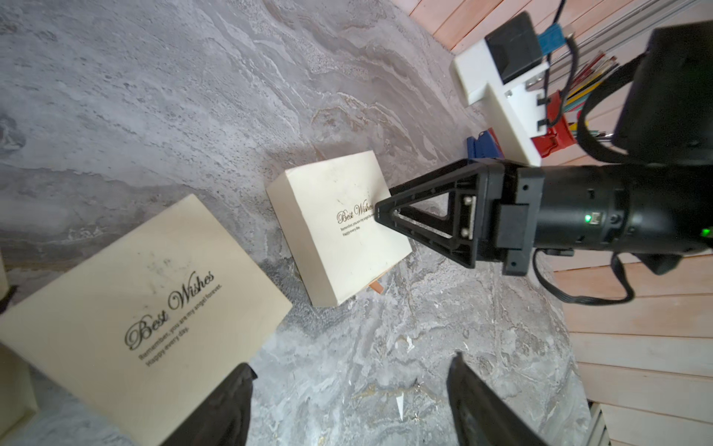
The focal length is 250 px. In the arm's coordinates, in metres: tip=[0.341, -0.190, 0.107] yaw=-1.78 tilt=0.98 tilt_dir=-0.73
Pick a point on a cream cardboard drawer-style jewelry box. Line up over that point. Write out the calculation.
Cream cardboard drawer-style jewelry box: pixel (325, 196)
Where the gripper would land: (266, 349)
Offset right in the picture ~ 0.017 m
Offset up in the picture ~ 0.095 m
Picture right, in the arm's axes = (cos(yaw), sin(yaw)) = (cos(-1.78), sin(-1.78)) = (-0.208, -0.978)
Picture up, in the arm's axes = (-sin(yaw), cos(yaw)) = (0.978, -0.208)
Move = offset right * picture right + offset up * picture up = 0.017 * (-0.208, -0.978) + 0.095 * (0.978, -0.208) = (0.089, -0.036) m
New position = tip + move = (0.341, -0.190) + (0.089, -0.036) = (0.430, -0.226) m
Length of the move = sqrt(0.089**2 + (-0.036)**2) = 0.096 m
Lined up before moving (within 0.02 m)? 0.096 >= 0.02, so no
